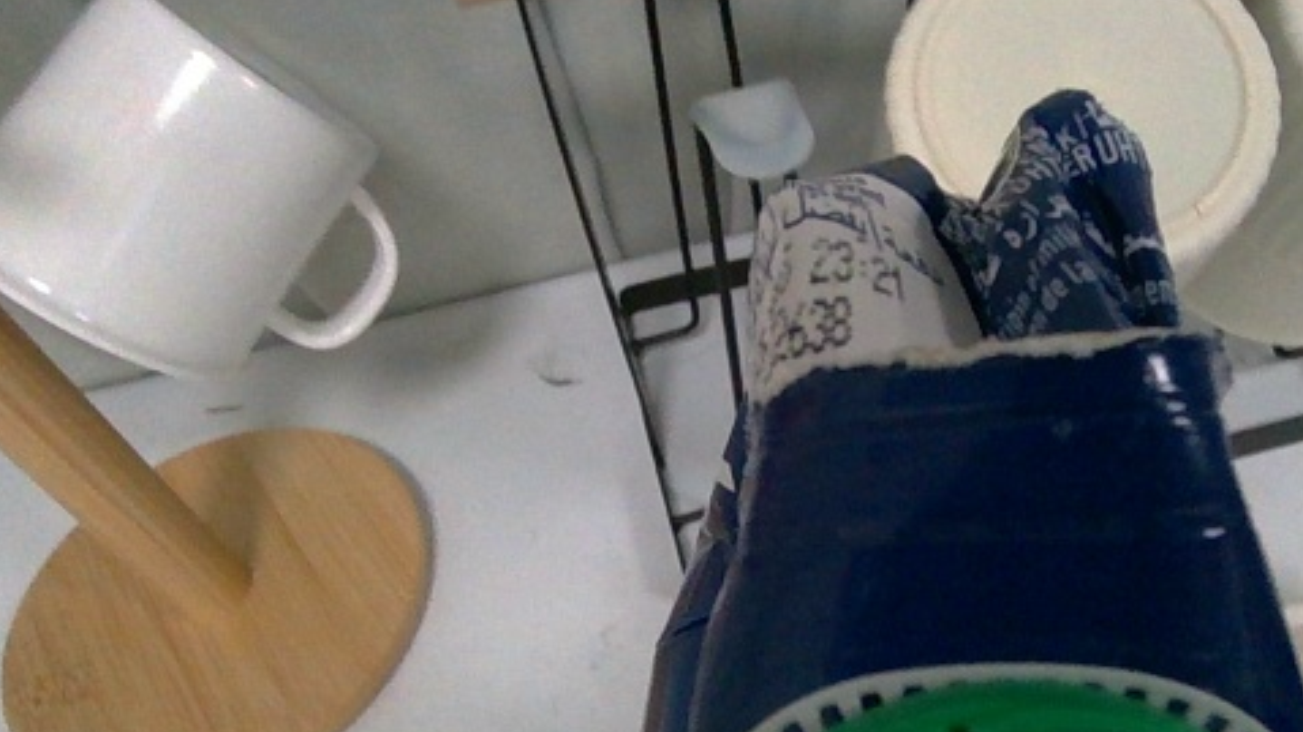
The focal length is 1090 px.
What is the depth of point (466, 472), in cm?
36.4
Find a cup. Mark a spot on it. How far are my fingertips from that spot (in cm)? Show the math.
Where the fingertips would meet: pixel (860, 648), depth ≈ 10.2 cm
Cup: pixel (161, 183), depth ≈ 22.8 cm
Ahead = object depth - fingertip depth = 22.8 - 10.2 = 12.6 cm
Right of the fingertips ≈ -13.7 cm
Down from the fingertips ≈ -7.1 cm
Total distance = √(ahead² + right² + down²) = √(12.6² + (-13.7)² + (-7.1)²) = 19.9 cm
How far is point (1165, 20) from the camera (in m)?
0.208
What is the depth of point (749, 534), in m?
0.056
